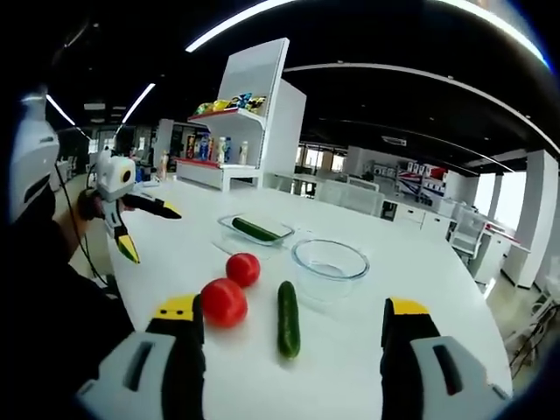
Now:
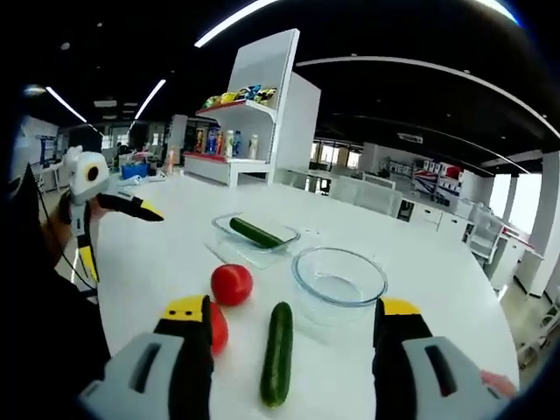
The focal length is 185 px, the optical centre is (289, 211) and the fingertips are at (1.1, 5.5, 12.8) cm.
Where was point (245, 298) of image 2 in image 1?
[255, 280]
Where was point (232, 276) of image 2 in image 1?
[244, 262]
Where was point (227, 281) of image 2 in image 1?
[240, 266]
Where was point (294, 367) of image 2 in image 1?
[301, 331]
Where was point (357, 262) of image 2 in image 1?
[344, 252]
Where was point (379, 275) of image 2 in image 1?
[361, 259]
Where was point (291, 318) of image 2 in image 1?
[295, 293]
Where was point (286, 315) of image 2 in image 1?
[290, 291]
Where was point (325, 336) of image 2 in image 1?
[323, 308]
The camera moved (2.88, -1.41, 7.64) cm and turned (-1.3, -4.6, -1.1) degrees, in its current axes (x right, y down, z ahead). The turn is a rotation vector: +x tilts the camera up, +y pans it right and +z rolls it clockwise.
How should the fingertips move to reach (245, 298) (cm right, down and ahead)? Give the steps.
Same point in image 1: (255, 280)
Lens distortion: too large to triangulate
Depth by eye ≈ 26.2 cm
Right of the camera ≈ -7.0 cm
Down from the camera ≈ 13.8 cm
From the fingertips = (right, down, depth) − fingertips = (-7.0, 13.8, 26.2) − (1.1, 5.5, 12.8) = (-8.1, 8.3, 13.4) cm
Is that point where the fingertips would close? no
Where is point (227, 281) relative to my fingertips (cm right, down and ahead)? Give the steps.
Same point in image 1: (240, 266)
Lens distortion: too large to triangulate
Depth by eye ≈ 25.0 cm
Right of the camera ≈ -9.4 cm
Down from the camera ≈ 10.5 cm
From the fingertips = (right, down, depth) − fingertips = (-9.4, 10.5, 25.0) − (1.1, 5.5, 12.8) = (-10.5, 5.0, 12.2) cm
Is that point where the fingertips would close? no
